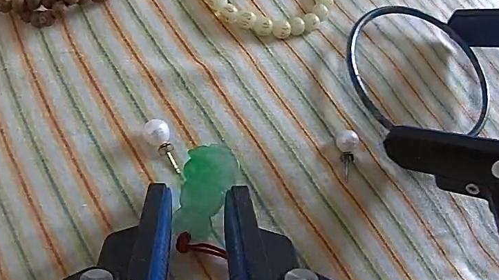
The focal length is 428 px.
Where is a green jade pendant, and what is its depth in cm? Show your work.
Position in the image: (208, 184)
Edge pixels: (188, 232), (221, 145)
Span in pixels = sqrt((221 - 188)^2 + (232 - 145)^2) = 93 px
Real span: about 2.8 cm
Depth = focal length * real span / span in pixels = 428 * 2.8 / 93 = 12.9 cm
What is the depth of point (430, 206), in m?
0.136
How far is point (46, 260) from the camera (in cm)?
11.7
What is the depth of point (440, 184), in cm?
12.8
